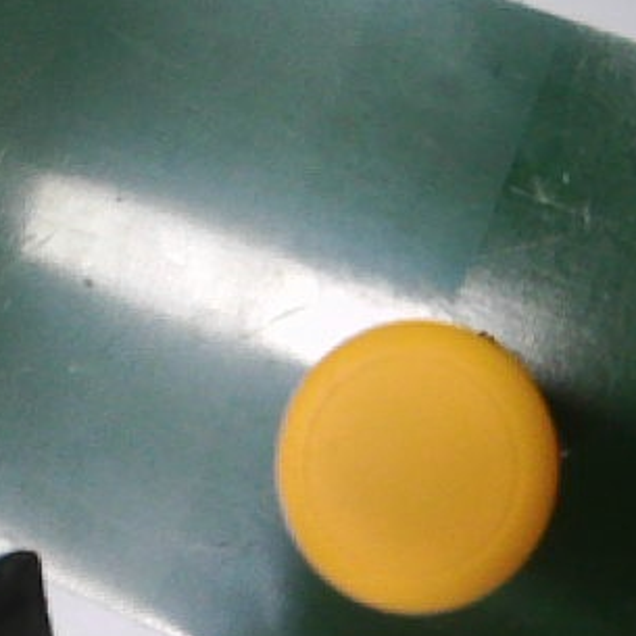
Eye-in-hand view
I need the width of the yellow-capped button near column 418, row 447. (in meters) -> roughly 0.039 meters
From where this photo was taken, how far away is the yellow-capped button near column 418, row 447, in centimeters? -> roughly 14.1 centimeters
